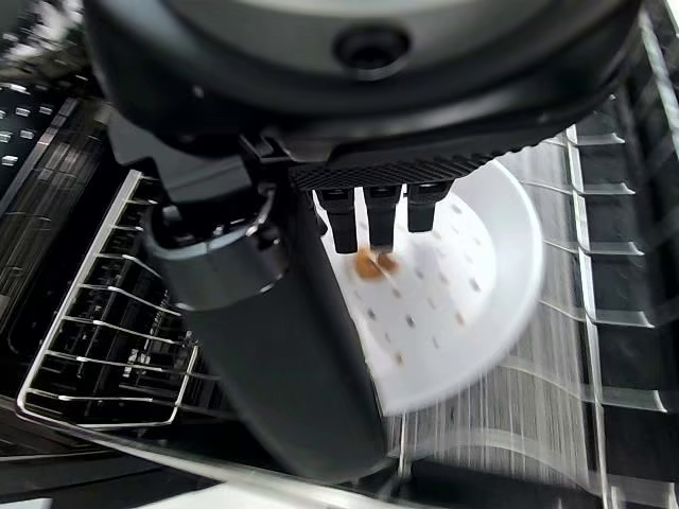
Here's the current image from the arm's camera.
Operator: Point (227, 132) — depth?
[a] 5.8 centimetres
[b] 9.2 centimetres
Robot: a
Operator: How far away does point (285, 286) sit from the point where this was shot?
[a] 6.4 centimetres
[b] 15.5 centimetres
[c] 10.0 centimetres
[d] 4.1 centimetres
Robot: a
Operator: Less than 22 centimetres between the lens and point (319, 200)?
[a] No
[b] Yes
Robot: b
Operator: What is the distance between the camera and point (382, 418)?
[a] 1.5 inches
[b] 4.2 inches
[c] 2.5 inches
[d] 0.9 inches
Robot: b
